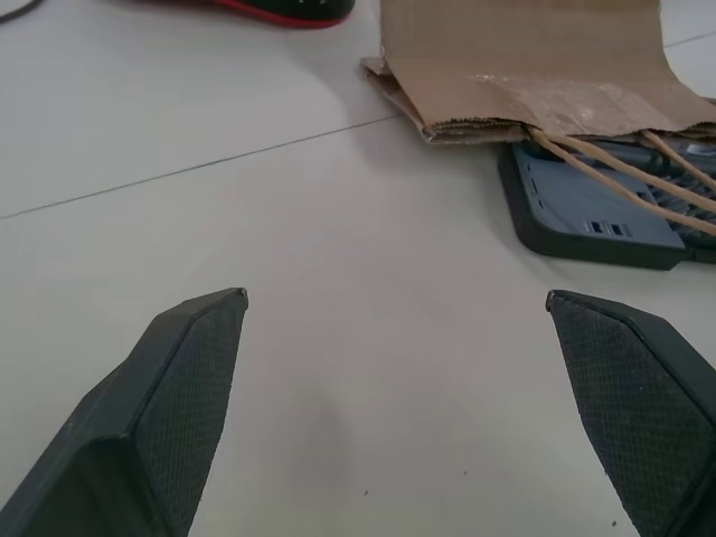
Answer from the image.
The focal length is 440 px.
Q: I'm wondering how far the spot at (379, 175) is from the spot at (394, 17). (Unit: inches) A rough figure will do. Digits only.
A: 4
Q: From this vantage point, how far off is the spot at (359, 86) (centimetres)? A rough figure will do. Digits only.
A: 30
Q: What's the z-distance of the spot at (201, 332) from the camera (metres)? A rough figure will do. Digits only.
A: 0.08
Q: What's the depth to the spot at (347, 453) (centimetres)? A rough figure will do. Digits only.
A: 14
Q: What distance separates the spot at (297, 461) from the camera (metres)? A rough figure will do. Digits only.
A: 0.13
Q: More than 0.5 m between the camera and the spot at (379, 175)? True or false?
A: false
